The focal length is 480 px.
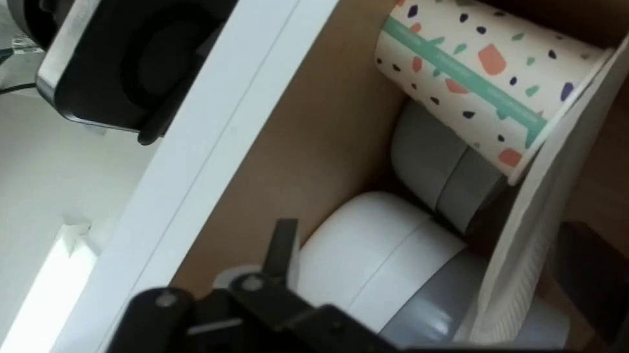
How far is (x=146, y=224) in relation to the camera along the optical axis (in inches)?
10.70

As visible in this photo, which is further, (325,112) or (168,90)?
(168,90)

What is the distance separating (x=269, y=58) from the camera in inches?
9.48

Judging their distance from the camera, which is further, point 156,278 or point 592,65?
point 156,278

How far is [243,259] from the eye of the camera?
32.5 cm

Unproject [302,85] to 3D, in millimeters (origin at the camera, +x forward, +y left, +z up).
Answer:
(248, 6, 47)

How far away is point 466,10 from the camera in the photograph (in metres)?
0.260

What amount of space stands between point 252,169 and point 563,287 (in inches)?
6.45

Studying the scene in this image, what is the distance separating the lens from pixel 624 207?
0.450 metres

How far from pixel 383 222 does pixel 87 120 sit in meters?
0.277

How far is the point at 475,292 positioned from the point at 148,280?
0.240 metres

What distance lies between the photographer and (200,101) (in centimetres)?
25.7

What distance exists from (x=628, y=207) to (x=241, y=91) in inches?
15.85

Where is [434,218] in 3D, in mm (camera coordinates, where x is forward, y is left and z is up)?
(431, -110, -38)

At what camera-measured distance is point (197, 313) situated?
111 mm

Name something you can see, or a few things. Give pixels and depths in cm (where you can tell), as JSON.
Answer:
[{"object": "terrazzo-patterned cup", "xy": [488, 71], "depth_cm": 24.3}, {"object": "white bowl", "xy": [362, 249], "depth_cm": 38.0}, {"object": "darker grey bowl", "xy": [436, 162], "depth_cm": 36.8}, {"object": "pale ridged plate", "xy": [540, 226]}, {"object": "grey-blue bowl", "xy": [436, 294], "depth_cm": 35.6}]

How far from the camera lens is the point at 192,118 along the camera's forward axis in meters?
0.259

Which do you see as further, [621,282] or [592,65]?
[592,65]
